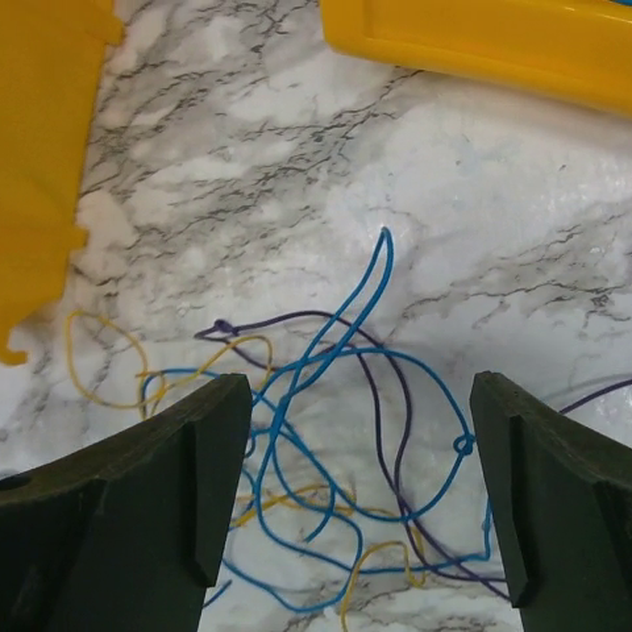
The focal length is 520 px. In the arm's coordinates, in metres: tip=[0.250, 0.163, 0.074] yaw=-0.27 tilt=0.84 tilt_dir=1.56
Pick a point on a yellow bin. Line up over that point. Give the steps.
Yellow bin: pixel (28, 53)
Spot straight below the gripper: (405, 359)
Offset right in the picture ≈ -0.126 m
Offset up in the picture ≈ 0.115 m
Picture right, in the arm's axes = (cos(yaw), sin(yaw)) = (cos(-0.27), sin(-0.27)) = (0.964, -0.267)
Picture up, in the arm's axes = (-sin(yaw), cos(yaw)) = (0.267, 0.964)
Move = offset right × picture right + offset up × picture up = -0.126 × (0.964, -0.267) + 0.115 × (0.267, 0.964) = (-0.091, 0.145) m
New position = tip + move = (0.250, 0.163) + (-0.091, 0.145) = (0.159, 0.308) m
Length of the move = √((-0.091)² + 0.145²) = 0.171 m
Lined up before the move (within 0.02 m)? 0.171 ≥ 0.02, so no
